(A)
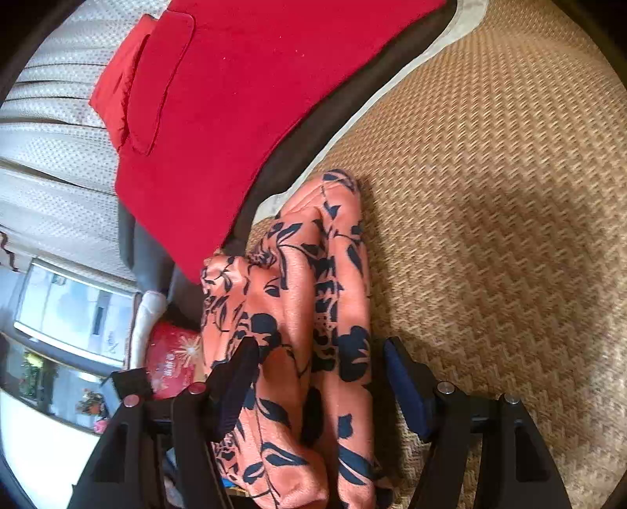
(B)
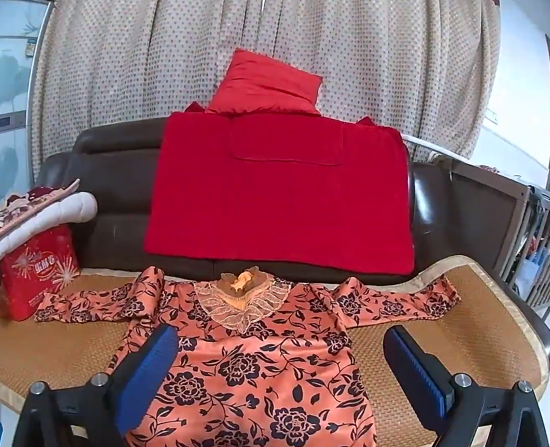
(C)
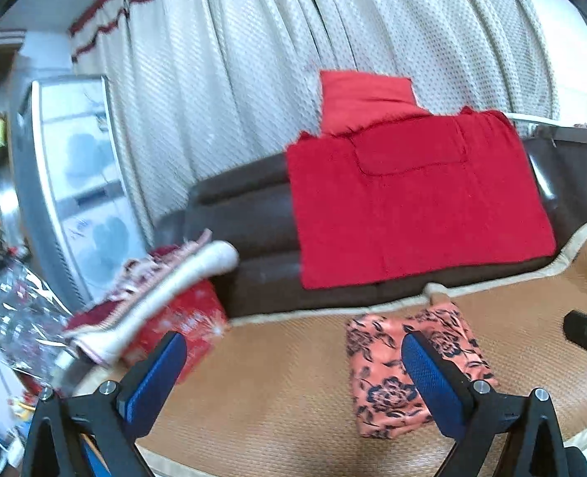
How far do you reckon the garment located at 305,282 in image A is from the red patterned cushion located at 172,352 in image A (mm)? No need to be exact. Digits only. 717
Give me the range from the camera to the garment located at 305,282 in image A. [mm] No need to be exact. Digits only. 142
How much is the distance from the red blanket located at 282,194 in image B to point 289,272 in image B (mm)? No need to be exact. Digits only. 236
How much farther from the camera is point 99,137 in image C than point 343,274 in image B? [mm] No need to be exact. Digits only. 394
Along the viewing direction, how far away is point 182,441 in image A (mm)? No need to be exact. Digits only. 48
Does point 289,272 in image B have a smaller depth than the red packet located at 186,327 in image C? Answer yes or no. no
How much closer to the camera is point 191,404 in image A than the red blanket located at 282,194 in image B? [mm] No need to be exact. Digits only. 719
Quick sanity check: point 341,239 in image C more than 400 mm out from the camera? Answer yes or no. yes
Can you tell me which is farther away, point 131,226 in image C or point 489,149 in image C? point 131,226 in image C
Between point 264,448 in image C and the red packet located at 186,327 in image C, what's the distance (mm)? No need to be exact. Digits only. 369
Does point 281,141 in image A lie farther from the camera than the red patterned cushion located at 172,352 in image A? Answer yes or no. no
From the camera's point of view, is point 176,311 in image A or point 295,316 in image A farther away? point 176,311 in image A
